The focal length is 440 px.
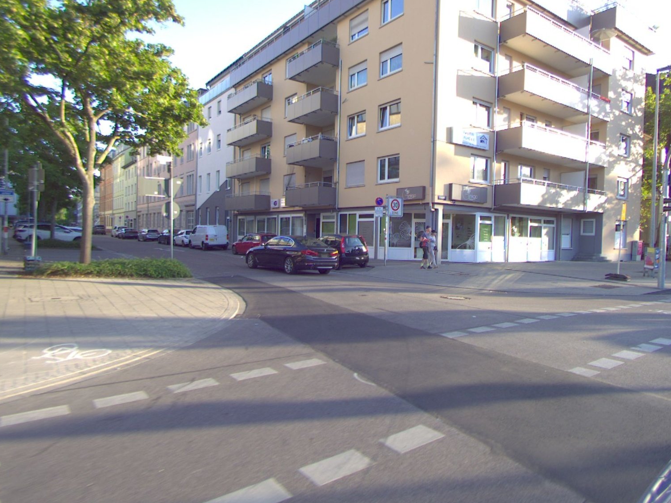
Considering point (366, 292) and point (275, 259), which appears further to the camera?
point (275, 259)

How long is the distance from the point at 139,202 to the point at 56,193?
1748 inches

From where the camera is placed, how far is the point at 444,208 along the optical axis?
2321 cm

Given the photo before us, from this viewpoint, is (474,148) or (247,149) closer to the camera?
(474,148)

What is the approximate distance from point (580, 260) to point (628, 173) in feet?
28.1

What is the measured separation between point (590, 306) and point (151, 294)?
10.0 m

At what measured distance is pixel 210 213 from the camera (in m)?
44.7

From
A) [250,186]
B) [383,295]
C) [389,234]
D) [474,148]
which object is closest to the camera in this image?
[383,295]

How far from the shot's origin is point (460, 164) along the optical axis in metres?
21.5

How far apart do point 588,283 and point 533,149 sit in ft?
35.8

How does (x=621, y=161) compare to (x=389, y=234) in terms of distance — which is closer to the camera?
(x=389, y=234)

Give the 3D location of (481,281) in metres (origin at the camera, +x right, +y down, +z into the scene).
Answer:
(5.09, 0.98, 15.47)

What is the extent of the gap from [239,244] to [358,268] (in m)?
11.6

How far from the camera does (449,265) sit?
1997cm

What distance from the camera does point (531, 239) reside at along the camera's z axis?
25.8 metres

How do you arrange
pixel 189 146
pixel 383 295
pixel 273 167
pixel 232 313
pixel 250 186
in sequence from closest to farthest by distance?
pixel 232 313 < pixel 383 295 < pixel 273 167 < pixel 250 186 < pixel 189 146

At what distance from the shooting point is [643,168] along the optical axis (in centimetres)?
3048

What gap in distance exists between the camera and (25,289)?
1005 cm

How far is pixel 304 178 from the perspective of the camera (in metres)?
30.1

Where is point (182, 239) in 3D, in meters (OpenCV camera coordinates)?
(-13.27, -1.03, 38.13)

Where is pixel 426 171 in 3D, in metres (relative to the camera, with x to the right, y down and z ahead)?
(4.36, -3.68, 21.09)

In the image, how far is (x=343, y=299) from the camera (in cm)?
1058

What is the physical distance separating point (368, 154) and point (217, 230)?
1434 centimetres
